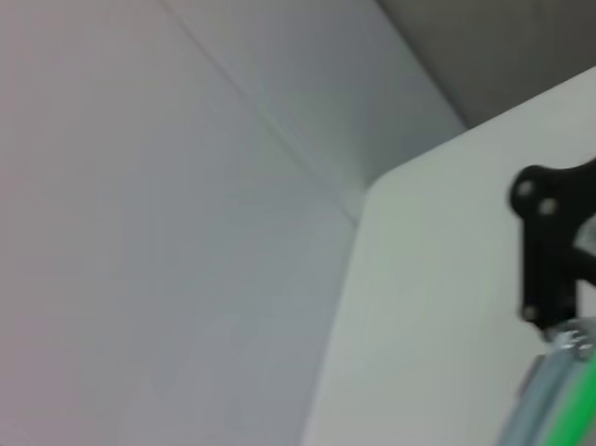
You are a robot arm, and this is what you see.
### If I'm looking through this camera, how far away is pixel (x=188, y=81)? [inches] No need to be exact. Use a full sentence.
Pixel (x=188, y=81) has a depth from the camera of 23 in.

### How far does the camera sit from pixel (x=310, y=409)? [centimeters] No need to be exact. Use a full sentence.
Seen from the camera, pixel (x=310, y=409) lies at a depth of 58 cm.

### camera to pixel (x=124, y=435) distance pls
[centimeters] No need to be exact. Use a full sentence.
From the viewpoint of this photo, pixel (x=124, y=435) is 45 cm away.

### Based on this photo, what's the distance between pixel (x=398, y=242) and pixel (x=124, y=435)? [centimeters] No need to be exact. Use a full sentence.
The actual distance between pixel (x=398, y=242) and pixel (x=124, y=435) is close to 29 cm.

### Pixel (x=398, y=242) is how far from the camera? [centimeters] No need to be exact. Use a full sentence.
The depth of pixel (x=398, y=242) is 65 cm.

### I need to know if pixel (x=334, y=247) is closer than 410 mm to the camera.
No

